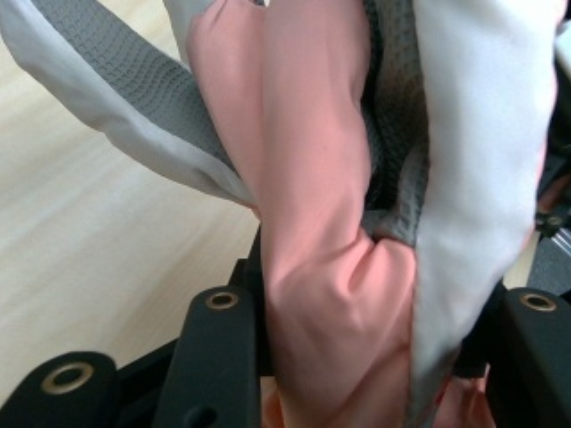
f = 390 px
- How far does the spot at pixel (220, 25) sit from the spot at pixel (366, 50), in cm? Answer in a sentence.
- The distance of the spot at pixel (366, 50) from the spot at pixel (220, 25) is about 2.8 centimeters.
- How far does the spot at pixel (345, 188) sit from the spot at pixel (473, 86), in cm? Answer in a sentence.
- The distance of the spot at pixel (473, 86) from the spot at pixel (345, 188) is about 2.6 centimeters.
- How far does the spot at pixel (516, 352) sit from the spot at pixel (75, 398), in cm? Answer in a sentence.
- The distance of the spot at pixel (75, 398) from the spot at pixel (516, 352) is about 6.7 centimeters.
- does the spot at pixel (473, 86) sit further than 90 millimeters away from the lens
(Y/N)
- N.
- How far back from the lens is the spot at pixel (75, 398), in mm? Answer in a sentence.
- From the lens, the spot at pixel (75, 398) is about 55 millimeters away.
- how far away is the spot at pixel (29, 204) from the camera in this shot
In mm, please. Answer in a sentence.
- From the lens, the spot at pixel (29, 204) is about 215 millimeters away.
